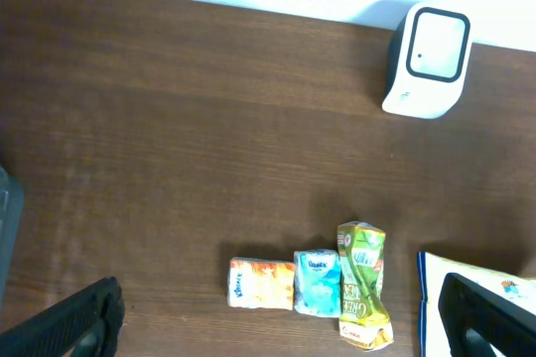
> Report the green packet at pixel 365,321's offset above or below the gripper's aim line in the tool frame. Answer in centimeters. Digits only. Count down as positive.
22.0
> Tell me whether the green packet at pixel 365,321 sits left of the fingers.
no
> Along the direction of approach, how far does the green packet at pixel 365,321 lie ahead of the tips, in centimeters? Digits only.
17.4
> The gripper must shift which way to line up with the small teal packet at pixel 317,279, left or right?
right
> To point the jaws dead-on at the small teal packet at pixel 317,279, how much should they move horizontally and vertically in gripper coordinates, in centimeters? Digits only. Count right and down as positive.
[3.7, 19.1]
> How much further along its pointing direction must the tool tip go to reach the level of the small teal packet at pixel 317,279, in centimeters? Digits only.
20.9
